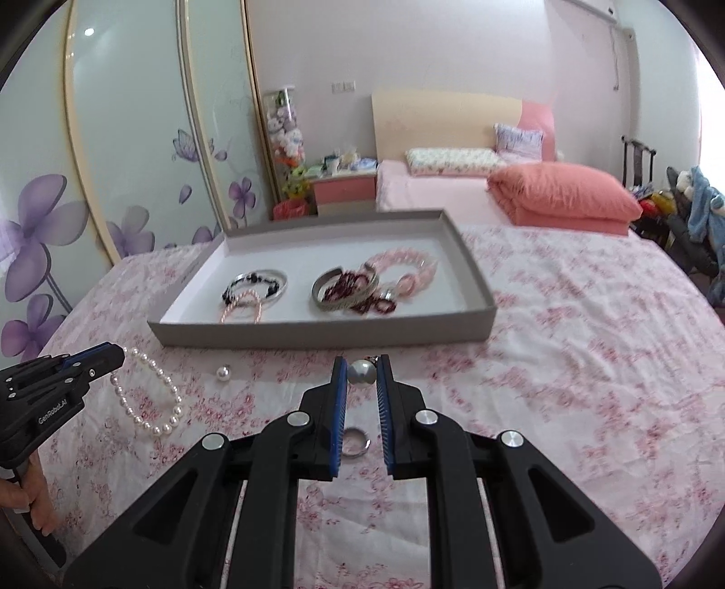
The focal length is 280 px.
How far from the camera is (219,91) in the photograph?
1.230 metres

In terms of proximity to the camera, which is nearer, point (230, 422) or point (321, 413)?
point (321, 413)

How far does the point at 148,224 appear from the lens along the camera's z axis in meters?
0.912

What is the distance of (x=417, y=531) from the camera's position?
10.9 centimetres

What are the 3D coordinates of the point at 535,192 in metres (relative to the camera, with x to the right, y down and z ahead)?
(0.671, -0.392, 0.880)

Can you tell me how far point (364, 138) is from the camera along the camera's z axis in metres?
1.921

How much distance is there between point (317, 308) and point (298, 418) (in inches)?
7.57

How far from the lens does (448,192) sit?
1.356 metres

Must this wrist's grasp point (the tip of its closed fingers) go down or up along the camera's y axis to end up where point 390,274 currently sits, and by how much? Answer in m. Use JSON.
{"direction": "up", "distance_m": 0.057}

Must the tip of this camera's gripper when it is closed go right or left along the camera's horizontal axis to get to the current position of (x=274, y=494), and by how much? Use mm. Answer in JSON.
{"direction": "left", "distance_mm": 21}

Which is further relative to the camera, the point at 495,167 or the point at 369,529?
the point at 495,167

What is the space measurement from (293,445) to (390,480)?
0.102 metres

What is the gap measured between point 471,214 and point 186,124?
1.507 metres

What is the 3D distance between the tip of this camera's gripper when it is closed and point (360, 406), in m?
0.066

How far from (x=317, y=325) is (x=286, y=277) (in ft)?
0.412

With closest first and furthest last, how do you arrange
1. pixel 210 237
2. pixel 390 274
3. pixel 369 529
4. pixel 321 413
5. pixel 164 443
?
pixel 321 413
pixel 369 529
pixel 164 443
pixel 390 274
pixel 210 237

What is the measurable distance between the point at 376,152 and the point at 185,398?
2.157m

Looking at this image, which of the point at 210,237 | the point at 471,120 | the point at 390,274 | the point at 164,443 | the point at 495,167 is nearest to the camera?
the point at 164,443

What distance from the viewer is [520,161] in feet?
5.092

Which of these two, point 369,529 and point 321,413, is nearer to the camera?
point 321,413

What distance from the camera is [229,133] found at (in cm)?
142.9

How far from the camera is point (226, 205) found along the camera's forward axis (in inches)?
58.84

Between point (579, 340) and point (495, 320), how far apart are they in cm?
8.5

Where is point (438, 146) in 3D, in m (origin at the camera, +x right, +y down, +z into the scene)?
(0.572, -1.104, 1.831)

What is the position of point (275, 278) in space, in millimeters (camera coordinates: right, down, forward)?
(-102, -19, 317)

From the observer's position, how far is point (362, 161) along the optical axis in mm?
1887

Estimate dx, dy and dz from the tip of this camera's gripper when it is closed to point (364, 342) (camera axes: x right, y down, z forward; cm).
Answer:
(0.1, 0.1, 8.6)
